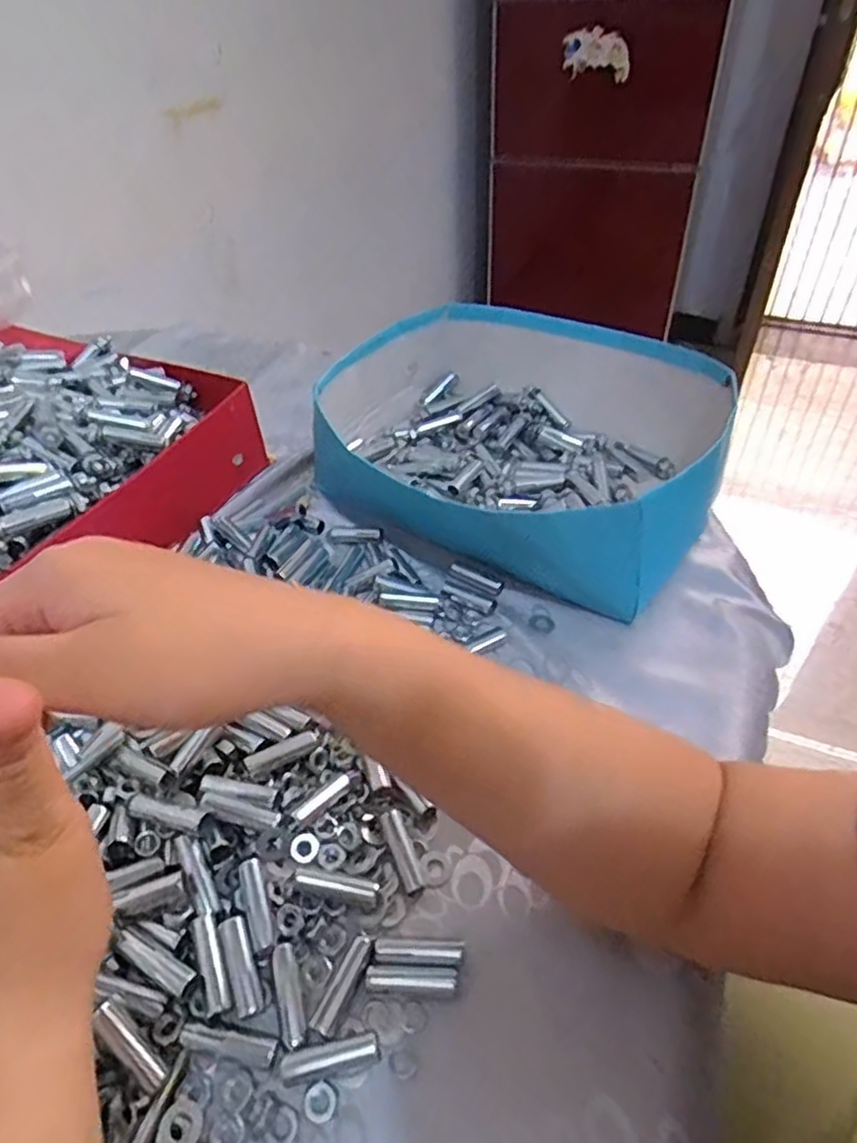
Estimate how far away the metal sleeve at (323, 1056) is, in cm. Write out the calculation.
Endpoints: (279, 1073), (379, 1047)
Physical size ≈ 4.2 cm
Size in the image = √((379 − 279)² + (1073 − 1047)²) = 103 px
Focal length ≈ 680 px
Depth = focal length × physical size ÷ size in the image = 680 × 4.2 ÷ 103 = 27.7 cm
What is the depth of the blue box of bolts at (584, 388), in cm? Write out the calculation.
Endpoints: (321, 377), (705, 526)
Physical size ≈ 32.4 cm
Size in the image = √((705 − 321)² + (526 − 377)²) = 412 px
Depth = focal length × physical size ÷ size in the image = 680 × 32.4 ÷ 412 = 53.5 cm
